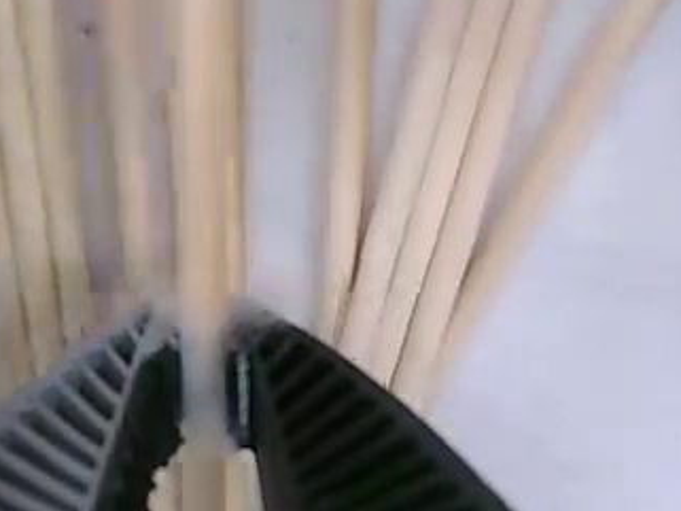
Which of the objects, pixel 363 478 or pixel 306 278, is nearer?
pixel 363 478

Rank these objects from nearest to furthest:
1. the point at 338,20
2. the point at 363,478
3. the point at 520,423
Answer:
1. the point at 363,478
2. the point at 338,20
3. the point at 520,423

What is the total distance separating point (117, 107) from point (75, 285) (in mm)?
33

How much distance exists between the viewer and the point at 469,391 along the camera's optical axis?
0.580 feet

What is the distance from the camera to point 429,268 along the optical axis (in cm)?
16.4

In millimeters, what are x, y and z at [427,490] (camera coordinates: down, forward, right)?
(23, 98, 8)

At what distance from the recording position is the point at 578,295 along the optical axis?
0.168m

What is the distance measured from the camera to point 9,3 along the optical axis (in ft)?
0.431

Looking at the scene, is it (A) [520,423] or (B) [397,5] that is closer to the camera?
(B) [397,5]

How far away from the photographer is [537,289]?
0.167 m

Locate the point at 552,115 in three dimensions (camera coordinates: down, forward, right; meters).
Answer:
(-0.022, 0.151, 0.033)

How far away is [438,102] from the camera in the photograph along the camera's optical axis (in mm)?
149

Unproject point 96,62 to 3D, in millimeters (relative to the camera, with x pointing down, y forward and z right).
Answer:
(-28, 138, -36)

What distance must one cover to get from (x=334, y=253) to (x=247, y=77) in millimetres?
34

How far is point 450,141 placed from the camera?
152 millimetres

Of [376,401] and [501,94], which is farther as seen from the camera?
[501,94]

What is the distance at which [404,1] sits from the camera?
141mm

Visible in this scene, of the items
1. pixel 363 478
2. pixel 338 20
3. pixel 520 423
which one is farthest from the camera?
pixel 520 423

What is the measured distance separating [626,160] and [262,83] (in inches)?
2.32

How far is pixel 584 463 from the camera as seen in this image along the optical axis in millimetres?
186

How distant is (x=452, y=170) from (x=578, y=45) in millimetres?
27

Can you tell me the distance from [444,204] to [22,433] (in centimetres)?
8.1

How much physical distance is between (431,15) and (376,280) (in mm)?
46
